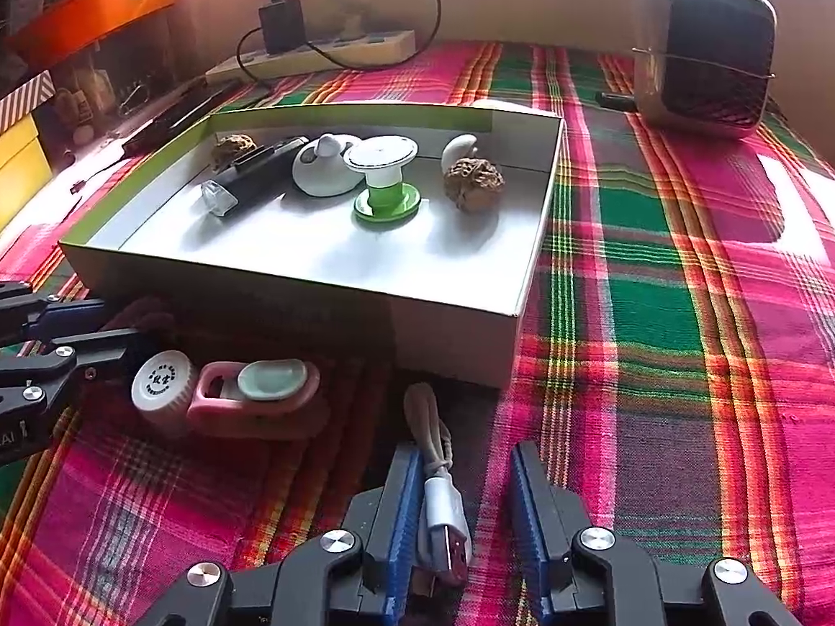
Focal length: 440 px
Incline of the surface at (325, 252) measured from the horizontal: 1°
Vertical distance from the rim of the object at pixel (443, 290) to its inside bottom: 1.4 in
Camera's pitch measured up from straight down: 43°
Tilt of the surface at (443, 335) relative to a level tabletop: 88°
